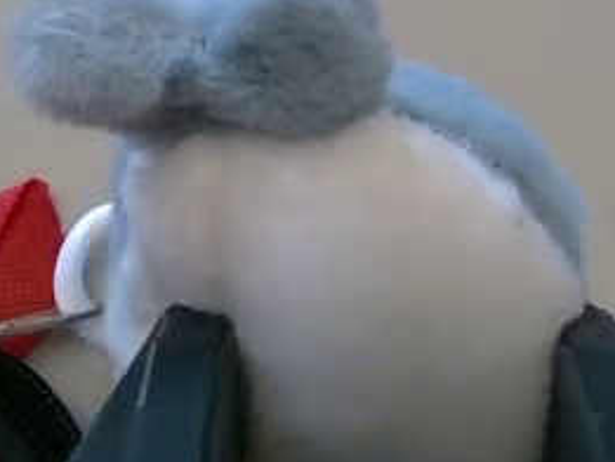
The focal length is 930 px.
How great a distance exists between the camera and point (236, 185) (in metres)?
0.10

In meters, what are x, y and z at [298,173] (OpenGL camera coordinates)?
(-0.001, 0.006, -0.100)

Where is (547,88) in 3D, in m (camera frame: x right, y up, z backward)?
(0.056, 0.033, -0.219)

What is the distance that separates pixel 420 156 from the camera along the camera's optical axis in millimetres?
101

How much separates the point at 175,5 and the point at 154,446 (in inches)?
1.76

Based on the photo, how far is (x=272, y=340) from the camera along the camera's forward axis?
0.342ft

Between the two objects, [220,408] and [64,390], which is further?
[64,390]

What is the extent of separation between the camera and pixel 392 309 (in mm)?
100

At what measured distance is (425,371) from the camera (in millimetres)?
103

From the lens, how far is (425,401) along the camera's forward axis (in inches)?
4.10

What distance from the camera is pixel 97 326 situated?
15.6 cm

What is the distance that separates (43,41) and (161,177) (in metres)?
0.02

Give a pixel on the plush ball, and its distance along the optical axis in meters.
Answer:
[342,331], 0.101 meters

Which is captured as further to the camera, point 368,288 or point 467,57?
point 467,57

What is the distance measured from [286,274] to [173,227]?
15 mm

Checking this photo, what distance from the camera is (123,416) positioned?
0.314 feet

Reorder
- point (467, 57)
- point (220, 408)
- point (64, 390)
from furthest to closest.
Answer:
point (467, 57) → point (64, 390) → point (220, 408)

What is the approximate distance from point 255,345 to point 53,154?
0.08 meters
